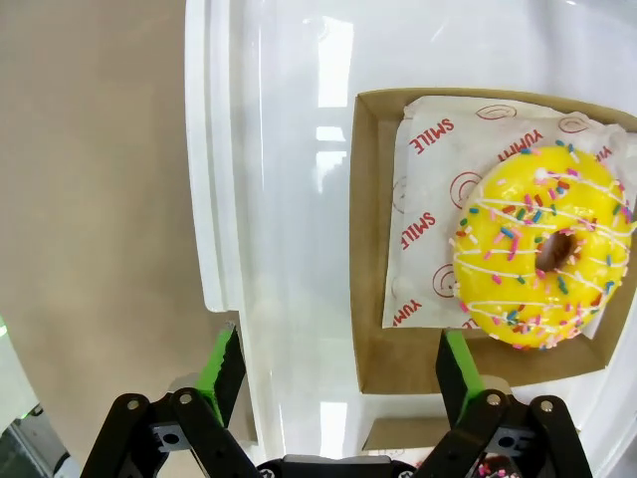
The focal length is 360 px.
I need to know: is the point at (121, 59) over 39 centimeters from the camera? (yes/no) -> No
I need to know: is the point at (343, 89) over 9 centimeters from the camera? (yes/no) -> Yes
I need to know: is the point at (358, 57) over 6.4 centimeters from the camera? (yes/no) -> Yes
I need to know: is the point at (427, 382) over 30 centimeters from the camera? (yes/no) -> No
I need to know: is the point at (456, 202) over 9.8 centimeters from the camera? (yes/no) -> Yes
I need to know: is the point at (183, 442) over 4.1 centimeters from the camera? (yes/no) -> Yes
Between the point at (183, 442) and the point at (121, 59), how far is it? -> 18.4 centimeters
